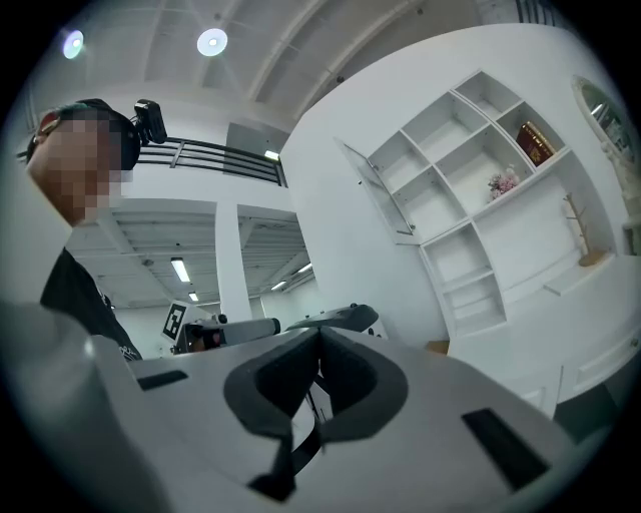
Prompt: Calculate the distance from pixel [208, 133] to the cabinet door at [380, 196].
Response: Approx. 10.8ft.

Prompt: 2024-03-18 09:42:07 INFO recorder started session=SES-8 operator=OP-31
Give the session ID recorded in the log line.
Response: The session ID is SES-8.

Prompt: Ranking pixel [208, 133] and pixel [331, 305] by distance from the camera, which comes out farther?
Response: Pixel [208, 133].

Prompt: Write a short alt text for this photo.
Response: A fisheye view over a gripper shows a person in dark clothing on the left and a white shelving unit on the right.

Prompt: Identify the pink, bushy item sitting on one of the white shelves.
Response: It is a bunch of pink flowers.

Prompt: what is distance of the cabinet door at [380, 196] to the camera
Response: Approx. 2.0ft.

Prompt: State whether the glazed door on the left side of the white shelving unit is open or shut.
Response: The glazed door is open.

